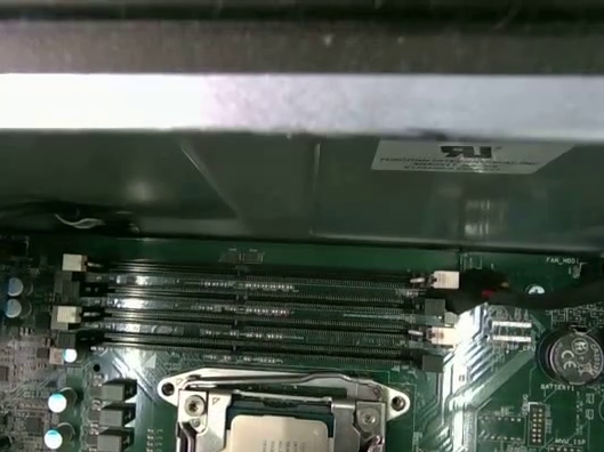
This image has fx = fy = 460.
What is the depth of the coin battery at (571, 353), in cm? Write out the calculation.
Real span ≈ 2.3 cm
Edges: (571, 325), (571, 385)
Span in pixels = 385 - 325 = 60 px
Depth = focal length × real span / span in pixels = 460 × 2.3 / 60 = 17.6 cm
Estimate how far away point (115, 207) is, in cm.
15.9
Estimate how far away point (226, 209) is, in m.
0.145
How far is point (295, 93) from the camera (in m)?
0.039
